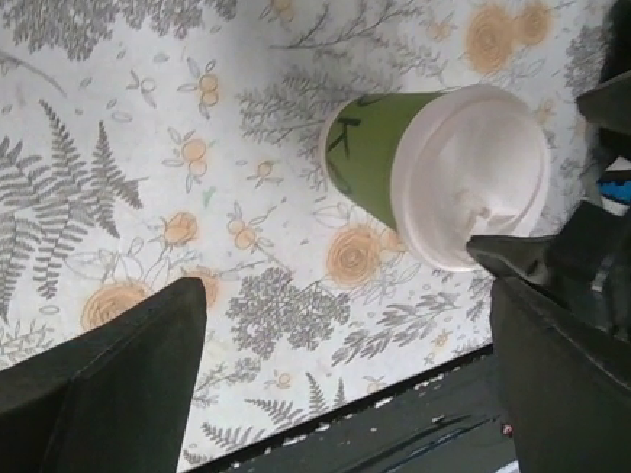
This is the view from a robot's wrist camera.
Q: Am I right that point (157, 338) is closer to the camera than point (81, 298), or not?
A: Yes
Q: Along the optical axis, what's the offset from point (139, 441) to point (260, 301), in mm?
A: Along the viewing axis, point (260, 301) lies beyond point (139, 441) by 281 millimeters.
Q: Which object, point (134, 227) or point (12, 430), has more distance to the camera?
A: For point (134, 227) versus point (12, 430), the deeper object is point (134, 227).
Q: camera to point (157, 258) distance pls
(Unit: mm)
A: The distance from the camera to point (157, 258) comes out to 351 millimeters.
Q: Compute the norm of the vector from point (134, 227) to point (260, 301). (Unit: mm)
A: Going straight from point (134, 227) to point (260, 301) covers 91 millimeters.
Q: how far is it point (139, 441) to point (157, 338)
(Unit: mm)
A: From point (139, 441) to point (157, 338) it is 17 millimeters.
